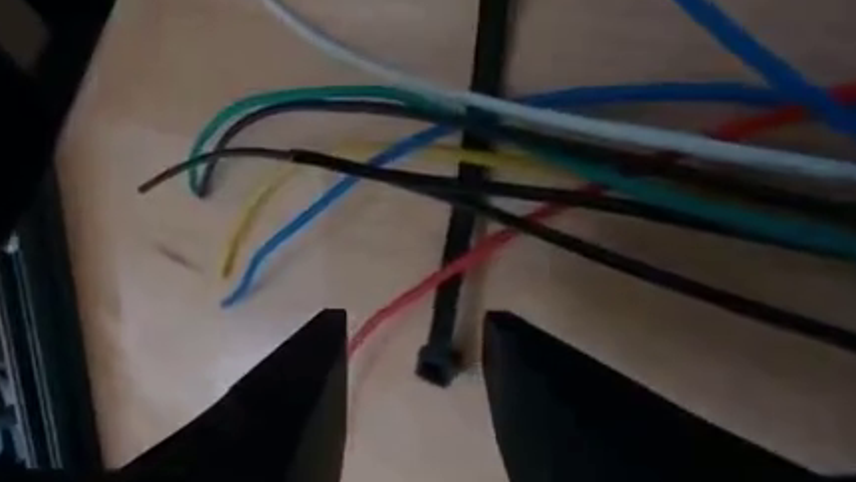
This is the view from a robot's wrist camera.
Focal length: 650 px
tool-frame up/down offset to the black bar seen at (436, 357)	17 mm down
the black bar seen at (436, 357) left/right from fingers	5 mm to the right
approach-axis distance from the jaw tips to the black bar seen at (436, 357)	23 mm
